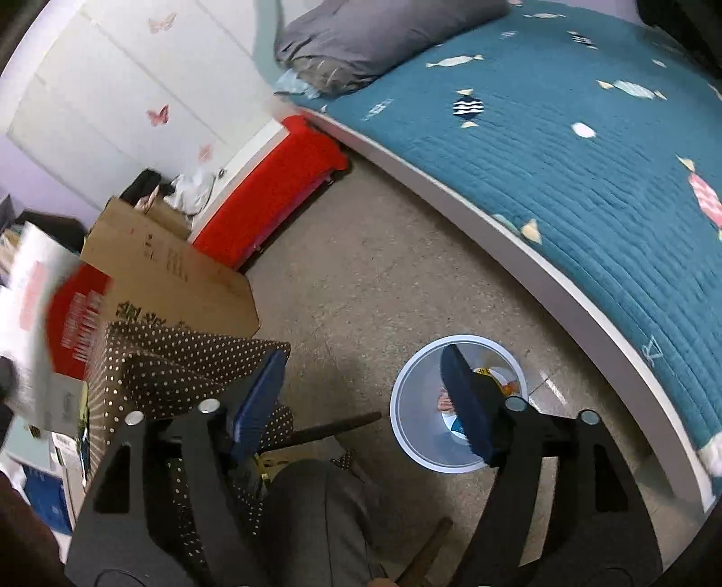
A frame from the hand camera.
A string stretched from the point at column 249, row 171 to the cardboard box seen at column 176, row 271 would measure 538 millimeters.
A string stretched from the point at column 341, row 386 to the point at column 436, row 44 would measure 1218 millimeters.
A string stretched from the point at column 416, row 97 to the point at column 480, row 89 would measure 168 millimeters.
A string stretched from the point at column 434, row 384 to the point at column 136, row 359 would measure 589 millimeters.
The distance between the lens and the cardboard box seen at column 176, row 271 is 898 millimeters.
The range from the camera to the point at column 434, row 384 is 603 millimeters.
In camera coordinates, the point at column 341, row 386 has a depth of 846 millimeters.
The range from the camera to the point at column 136, row 359 is 196 millimeters.
